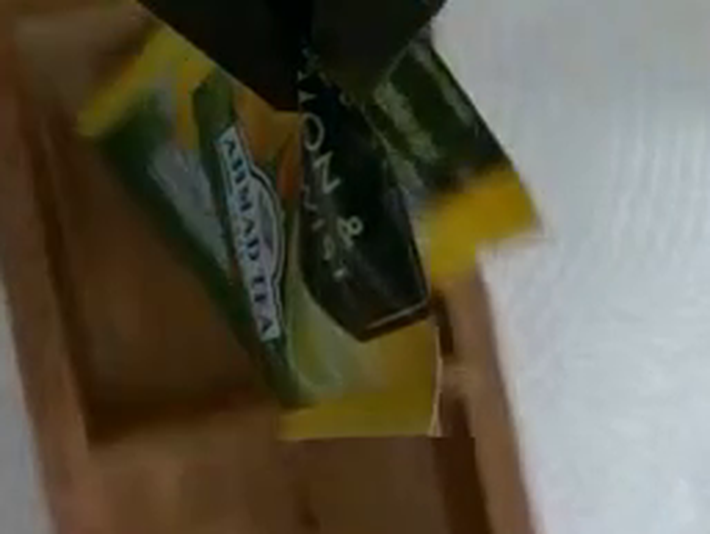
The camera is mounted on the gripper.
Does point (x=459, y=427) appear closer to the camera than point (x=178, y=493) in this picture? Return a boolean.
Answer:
true
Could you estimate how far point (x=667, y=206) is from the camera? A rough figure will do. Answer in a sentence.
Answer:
As far as I can tell, point (x=667, y=206) is 22 cm from the camera.
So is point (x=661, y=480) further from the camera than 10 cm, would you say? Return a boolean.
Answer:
true
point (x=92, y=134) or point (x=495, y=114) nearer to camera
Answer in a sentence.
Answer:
When point (x=92, y=134) and point (x=495, y=114) are compared by distance to the camera, the closer is point (x=92, y=134).
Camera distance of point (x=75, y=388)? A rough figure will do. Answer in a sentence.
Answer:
The picture puts point (x=75, y=388) at a depth of 14 cm.
